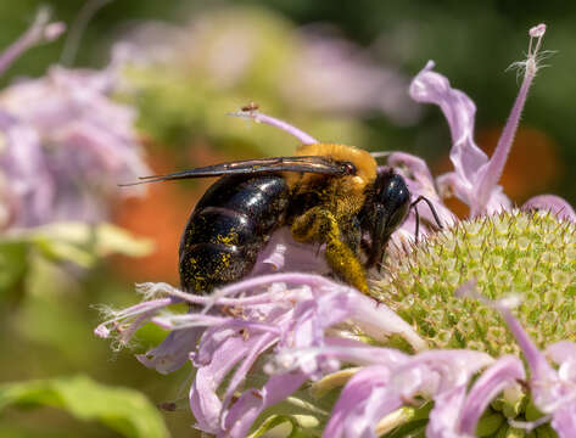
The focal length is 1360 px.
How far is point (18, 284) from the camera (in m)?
0.14
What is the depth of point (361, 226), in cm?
11.5
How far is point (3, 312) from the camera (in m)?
0.14
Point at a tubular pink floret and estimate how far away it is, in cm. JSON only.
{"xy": [513, 119], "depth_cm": 11.6}
